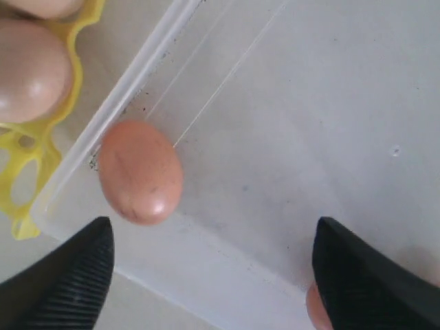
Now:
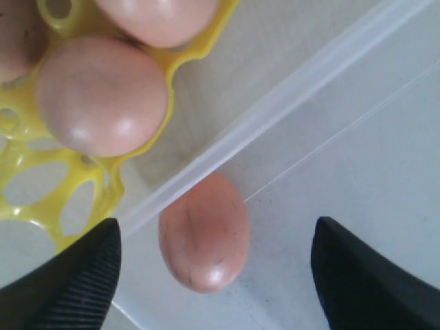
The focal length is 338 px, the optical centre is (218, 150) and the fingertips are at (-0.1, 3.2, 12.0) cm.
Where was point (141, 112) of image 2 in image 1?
[47, 74]
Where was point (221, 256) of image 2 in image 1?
[155, 186]
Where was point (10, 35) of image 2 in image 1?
out of view
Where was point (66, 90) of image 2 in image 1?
out of view
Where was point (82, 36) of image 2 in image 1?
out of view
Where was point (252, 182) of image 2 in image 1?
[176, 125]
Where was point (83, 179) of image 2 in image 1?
[26, 160]
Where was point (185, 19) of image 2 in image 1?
out of view
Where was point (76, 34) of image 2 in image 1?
out of view
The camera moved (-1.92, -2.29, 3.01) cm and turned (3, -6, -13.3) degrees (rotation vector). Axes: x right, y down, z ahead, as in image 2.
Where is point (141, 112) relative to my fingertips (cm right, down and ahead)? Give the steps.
Same point in image 1: (47, 74)
Lens distortion: small
Without the rotation = (47, 74) rotated by (-3, 6, 13.3) degrees = (109, 64)
Shift in y = 64 − 112 = -48 px
Pixels from centre = 64 − 150 = -86 px
Depth = (focal length × move down − pixels from centre × move ahead) ÷ shift = (338 × (-2.29) − (-86) × 3.01) ÷ (-48) = (-774.02 − (-258.86)) ÷ (-48) = -515.16 ÷ (-48) = 10.7 cm
Right of the camera = (x − centre x) × depth ÷ focal length = (141 − 218) × 10.7 ÷ 338 = -2.4 cm
Down from the camera = (y − centre y) × depth ÷ focal length = (112 − 150) × 10.7 ÷ 338 = -1.2 cm
From the fingertips = (right, down, depth) − fingertips = (-2.4, -1.2, 10.7) − (-0.1, 3.2, 12.0) = (-2.3, -4.4, -1.3) cm
If I closed now, would that point be between the fingertips? no
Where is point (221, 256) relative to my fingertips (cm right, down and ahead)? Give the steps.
Same point in image 1: (155, 186)
Lens distortion: small
Without the rotation = (155, 186) rotated by (-3, 6, 13.3) degrees = (182, 192)
Shift in y = 192 − 256 = -64 px
Pixels from centre = 192 − 150 = 42 px
Depth = (focal length × move down − pixels from centre × move ahead) ÷ shift = (338 × (-2.29) − 42 × 3.01) ÷ (-64) = (-774.02 − 126.42) ÷ (-64) = -900.44 ÷ (-64) = 14.1 cm
Right of the camera = (x − centre x) × depth ÷ focal length = (221 − 218) × 14.1 ÷ 338 = 0.1 cm
Down from the camera = (y − centre y) × depth ÷ focal length = (256 − 150) × 14.1 ÷ 338 = 4.4 cm
From the fingertips = (right, down, depth) − fingertips = (0.1, 4.4, 14.1) − (-0.1, 3.2, 12.0) = (0.2, 1.2, 2.1) cm
If I closed now, would that point be between the fingertips? no
